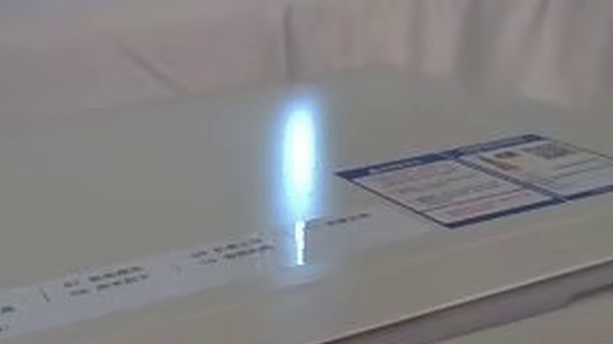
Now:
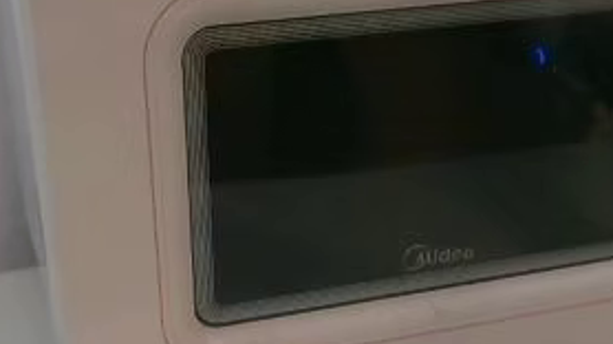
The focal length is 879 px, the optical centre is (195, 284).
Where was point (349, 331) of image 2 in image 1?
out of view
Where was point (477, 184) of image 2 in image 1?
out of view
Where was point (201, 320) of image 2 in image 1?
out of view
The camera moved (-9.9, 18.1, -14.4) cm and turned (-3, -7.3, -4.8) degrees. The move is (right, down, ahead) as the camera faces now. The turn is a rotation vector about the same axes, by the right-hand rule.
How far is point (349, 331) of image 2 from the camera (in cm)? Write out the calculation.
In image 1: out of view, so can't triangulate
Depth: about 38.8 cm
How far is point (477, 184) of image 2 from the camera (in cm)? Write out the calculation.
In image 1: out of view, so can't triangulate
Depth: about 37.8 cm
